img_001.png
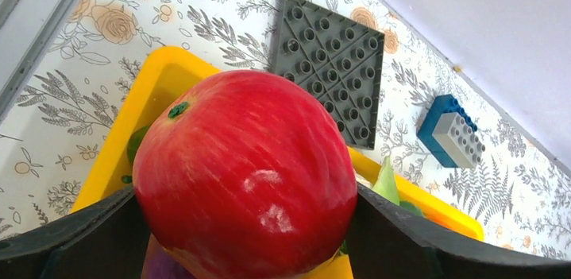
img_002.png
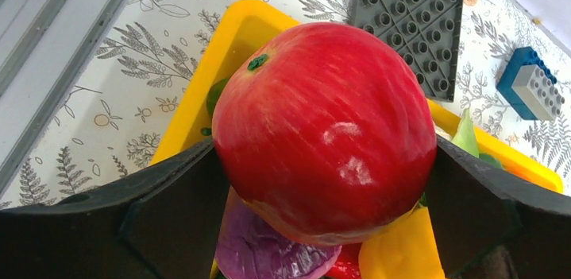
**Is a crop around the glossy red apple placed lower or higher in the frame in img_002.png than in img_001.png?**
higher

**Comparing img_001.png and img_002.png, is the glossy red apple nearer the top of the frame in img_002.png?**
yes

